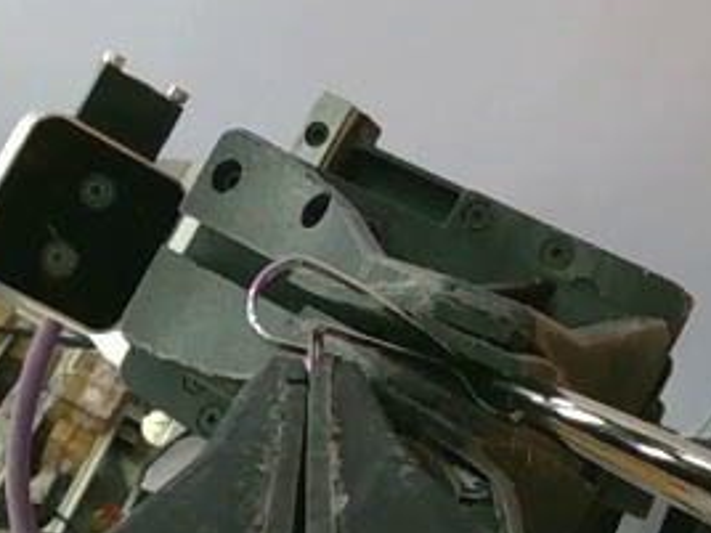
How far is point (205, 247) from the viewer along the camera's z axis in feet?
0.775

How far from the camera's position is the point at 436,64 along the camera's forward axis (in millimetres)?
656

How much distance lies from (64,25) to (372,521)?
2.080 feet

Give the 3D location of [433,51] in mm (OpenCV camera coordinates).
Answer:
(44, -123, 653)

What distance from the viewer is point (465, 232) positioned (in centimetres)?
22.9

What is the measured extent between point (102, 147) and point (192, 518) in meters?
0.188

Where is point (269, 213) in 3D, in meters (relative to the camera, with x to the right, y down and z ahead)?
(-0.017, -0.011, 0.223)

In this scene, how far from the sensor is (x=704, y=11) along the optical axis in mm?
618

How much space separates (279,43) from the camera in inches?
26.13

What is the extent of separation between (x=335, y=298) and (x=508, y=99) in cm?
49.4

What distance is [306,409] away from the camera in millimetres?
123

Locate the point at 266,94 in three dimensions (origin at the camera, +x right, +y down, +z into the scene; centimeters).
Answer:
(-5.4, -10.4, 68.1)

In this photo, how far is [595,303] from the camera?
0.216m

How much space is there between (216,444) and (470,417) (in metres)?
0.066

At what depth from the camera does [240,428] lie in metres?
0.113

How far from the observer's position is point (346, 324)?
0.182m
